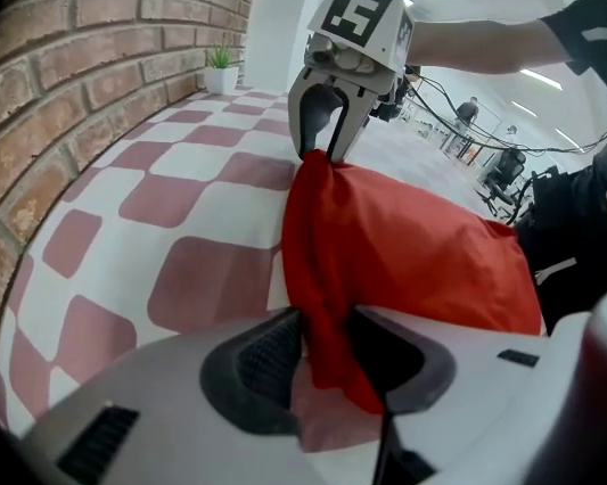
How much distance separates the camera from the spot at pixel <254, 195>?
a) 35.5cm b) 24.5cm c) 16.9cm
c) 16.9cm
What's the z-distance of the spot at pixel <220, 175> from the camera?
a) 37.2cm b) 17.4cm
b) 17.4cm
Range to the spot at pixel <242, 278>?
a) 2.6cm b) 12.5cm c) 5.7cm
b) 12.5cm
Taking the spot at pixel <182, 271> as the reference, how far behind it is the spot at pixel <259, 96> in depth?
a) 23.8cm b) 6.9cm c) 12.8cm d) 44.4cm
a) 23.8cm
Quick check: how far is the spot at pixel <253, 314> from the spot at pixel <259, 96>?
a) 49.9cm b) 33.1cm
a) 49.9cm
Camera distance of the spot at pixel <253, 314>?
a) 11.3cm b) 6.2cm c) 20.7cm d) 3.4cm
a) 11.3cm
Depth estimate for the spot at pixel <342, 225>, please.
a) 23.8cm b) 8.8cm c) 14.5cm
c) 14.5cm
